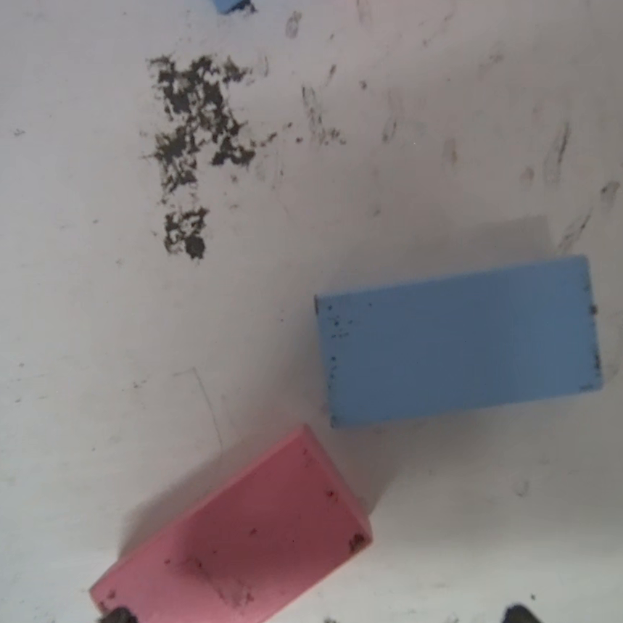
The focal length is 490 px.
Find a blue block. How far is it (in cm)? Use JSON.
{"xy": [476, 339], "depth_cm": 10.8}
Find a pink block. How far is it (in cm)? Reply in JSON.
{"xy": [262, 539], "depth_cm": 11.0}
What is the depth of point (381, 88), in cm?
12.1
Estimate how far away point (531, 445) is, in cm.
12.2
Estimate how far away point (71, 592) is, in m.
0.13
